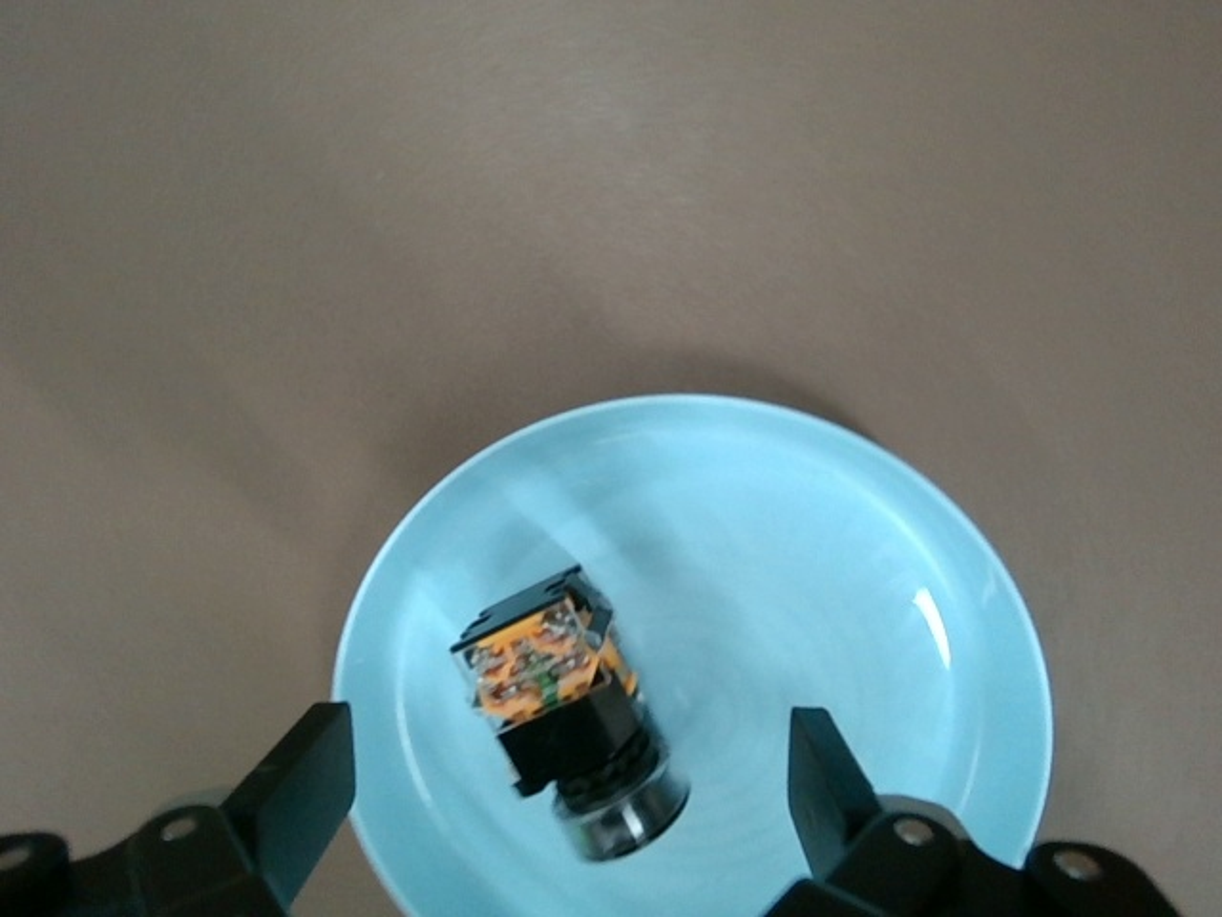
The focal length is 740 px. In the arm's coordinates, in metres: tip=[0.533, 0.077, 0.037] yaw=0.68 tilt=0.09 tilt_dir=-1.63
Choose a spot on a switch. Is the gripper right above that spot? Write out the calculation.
Switch: at (556, 698)
Where the gripper would land: (579, 707)
Gap right in the picture ≈ -0.005 m
Gap up in the picture ≈ 0.002 m
Picture right, in the arm's axes = (cos(yaw), sin(yaw)) = (cos(0.68), sin(0.68)) = (0.778, 0.629)
Picture up, in the arm's axes = (-sin(yaw), cos(yaw)) = (-0.629, 0.778)
Move = gap right * picture right + gap up * picture up = -0.005 * (0.778, 0.629) + 0.002 * (-0.629, 0.778) = (-0.005, -0.002) m
New position = tip + move = (0.533, 0.077) + (-0.005, -0.002) = (0.528, 0.075) m
Length of the move = sqrt((-0.005)^2 + (-0.002)^2) = 0.005 m
Lined up (within 0.02 m)? 0.005 < 0.02, so yes
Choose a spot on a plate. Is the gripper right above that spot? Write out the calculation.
Plate: at (802, 554)
Where the gripper would land: (579, 707)
Gap right in the picture ≈ 0.058 m
Gap up in the picture ≈ 0.032 m
Picture right, in the arm's axes = (cos(yaw), sin(yaw)) = (cos(0.68), sin(0.68)) = (0.778, 0.629)
Picture up, in the arm's axes = (-sin(yaw), cos(yaw)) = (-0.629, 0.778)
Move = gap right * picture right + gap up * picture up = 0.058 * (0.778, 0.629) + 0.032 * (-0.629, 0.778) = (0.025, 0.061) m
New position = tip + move = (0.533, 0.077) + (0.025, 0.061) = (0.558, 0.138) m
Length of the move = sqrt(0.025^2 + 0.061^2) = 0.066 m
Lined up (within 0.02 m)? 0.066 >= 0.02, so no
